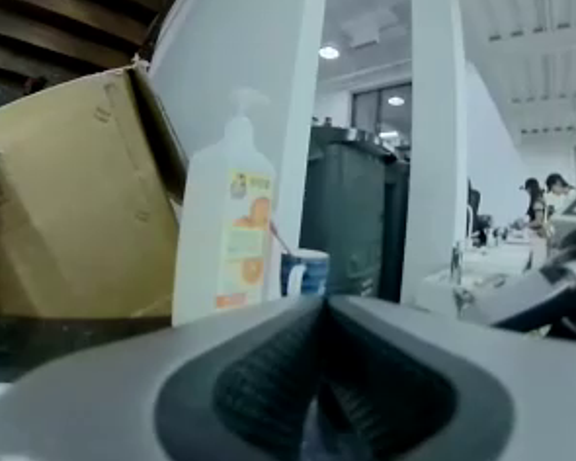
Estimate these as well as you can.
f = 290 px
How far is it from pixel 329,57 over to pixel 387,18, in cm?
201.2 cm.
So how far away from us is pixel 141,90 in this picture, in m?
0.289 m.
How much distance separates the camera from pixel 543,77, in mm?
2719 mm.
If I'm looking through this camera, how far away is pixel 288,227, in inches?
32.6 in.
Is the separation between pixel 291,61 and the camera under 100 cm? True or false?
True.
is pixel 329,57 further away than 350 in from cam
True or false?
False.
